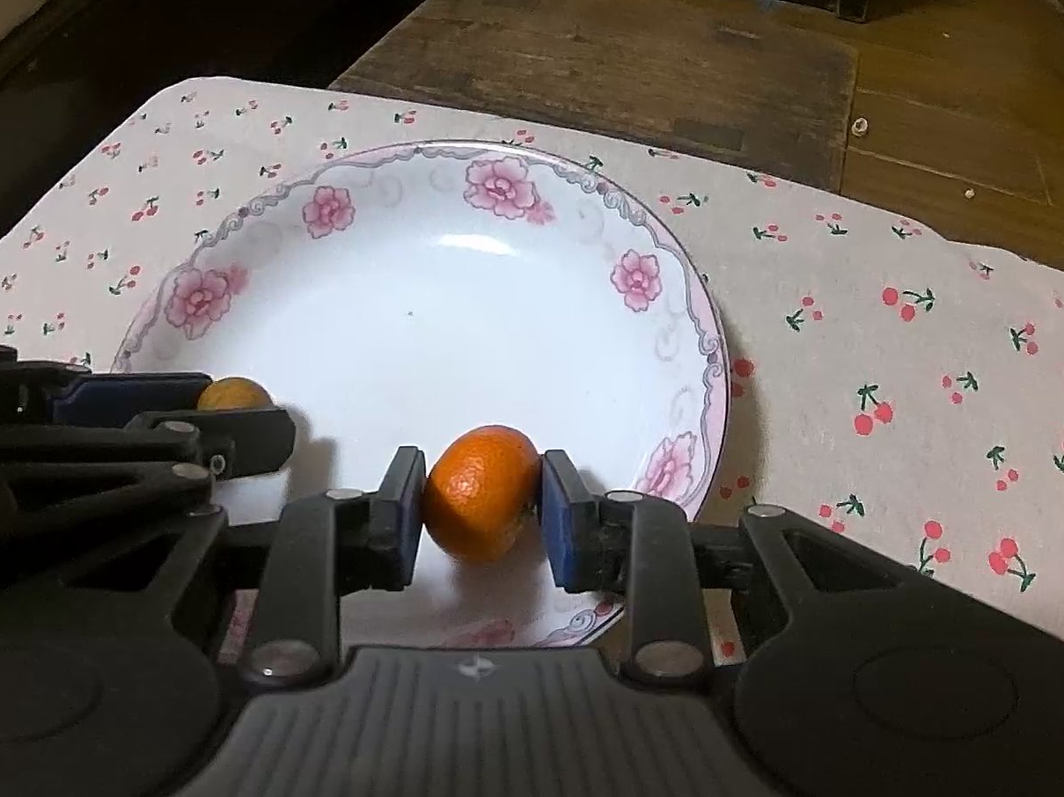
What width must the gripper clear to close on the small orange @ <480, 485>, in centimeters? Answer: 2
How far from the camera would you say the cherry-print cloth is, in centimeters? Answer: 17
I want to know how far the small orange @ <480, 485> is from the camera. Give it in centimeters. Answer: 13
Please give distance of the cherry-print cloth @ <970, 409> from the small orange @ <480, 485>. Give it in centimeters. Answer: 16
